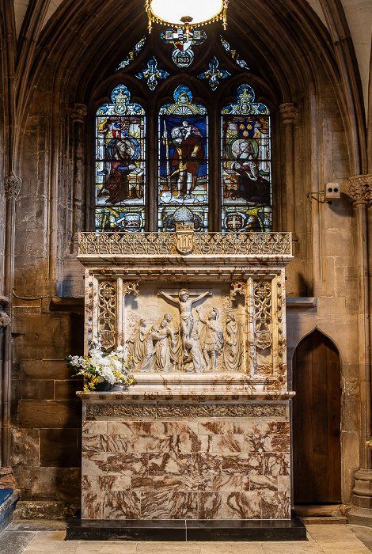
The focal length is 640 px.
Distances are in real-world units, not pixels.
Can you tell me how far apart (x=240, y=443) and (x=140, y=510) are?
1.50 m

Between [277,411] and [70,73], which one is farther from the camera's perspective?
[70,73]

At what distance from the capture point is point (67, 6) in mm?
9688

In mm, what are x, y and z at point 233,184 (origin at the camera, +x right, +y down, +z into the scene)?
(781, -1516, 10508)

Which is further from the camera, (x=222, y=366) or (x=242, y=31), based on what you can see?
(x=242, y=31)

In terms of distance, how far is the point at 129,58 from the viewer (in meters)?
10.8

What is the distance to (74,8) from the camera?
9758mm

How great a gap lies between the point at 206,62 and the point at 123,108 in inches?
63.1

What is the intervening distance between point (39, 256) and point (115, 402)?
2639 mm

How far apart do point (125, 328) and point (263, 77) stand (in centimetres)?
495

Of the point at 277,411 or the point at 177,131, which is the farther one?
the point at 177,131

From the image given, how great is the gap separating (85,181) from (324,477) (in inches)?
229

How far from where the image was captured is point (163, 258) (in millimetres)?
8422

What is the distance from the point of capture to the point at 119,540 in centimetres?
772

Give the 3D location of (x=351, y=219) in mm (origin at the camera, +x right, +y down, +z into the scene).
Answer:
(2423, -842, 9461)

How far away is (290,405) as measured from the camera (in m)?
9.10

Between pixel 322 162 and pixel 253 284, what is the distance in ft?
7.79

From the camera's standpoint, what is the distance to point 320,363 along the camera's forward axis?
9.34 metres

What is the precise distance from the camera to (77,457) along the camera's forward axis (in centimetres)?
914

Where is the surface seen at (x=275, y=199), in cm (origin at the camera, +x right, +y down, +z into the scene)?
(143, -126, 1038)

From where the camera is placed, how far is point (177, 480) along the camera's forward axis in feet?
26.6
